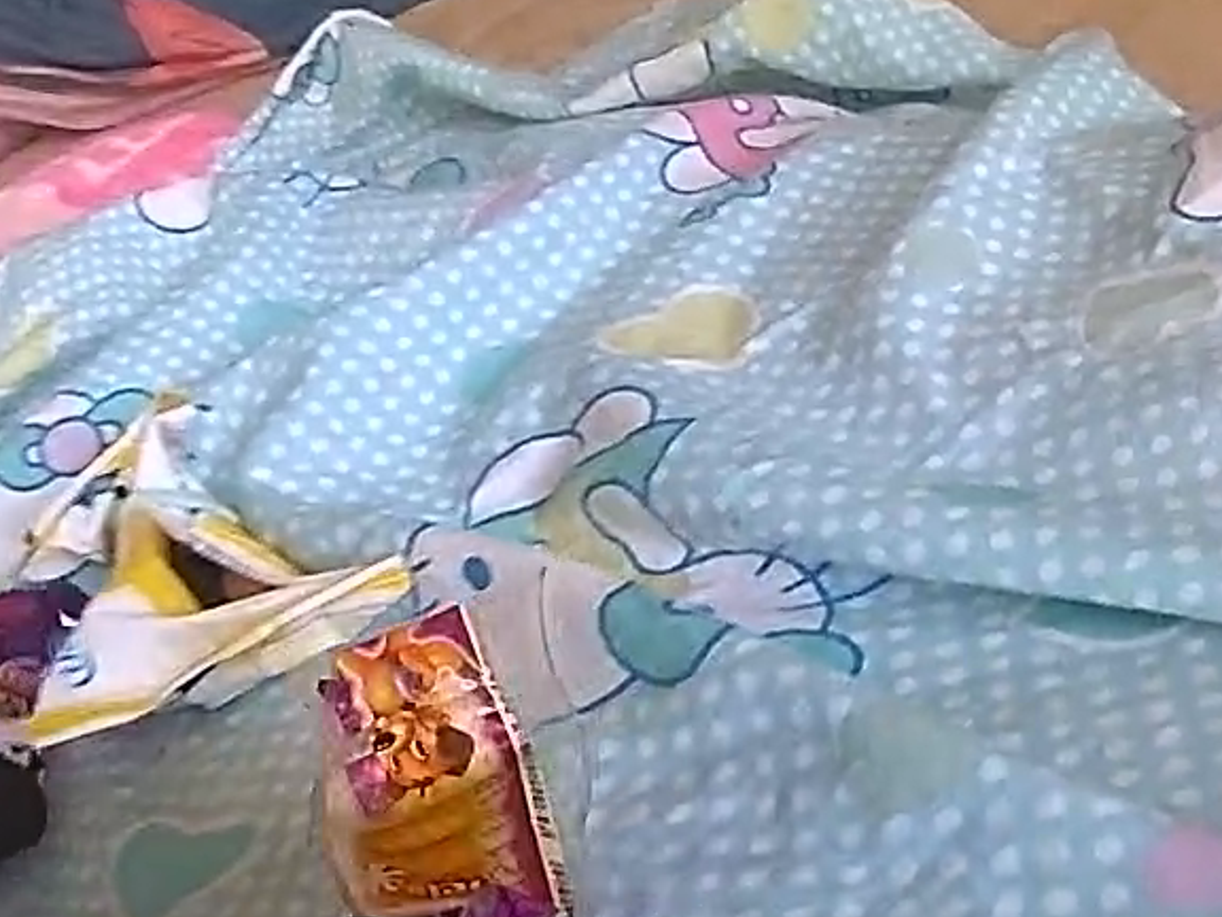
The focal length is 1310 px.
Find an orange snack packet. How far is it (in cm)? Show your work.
Location: (429, 782)
Opposite edges: (321, 812), (524, 757)
Size in the image = √((524 - 321)² + (812 - 757)²) = 210 px
Real size ≈ 2.6 cm
Depth = focal length · real size / size in the image = 1310 · 2.6 / 210 = 16.2 cm
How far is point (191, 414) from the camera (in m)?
0.285
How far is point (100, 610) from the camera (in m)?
0.242
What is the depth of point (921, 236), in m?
0.257
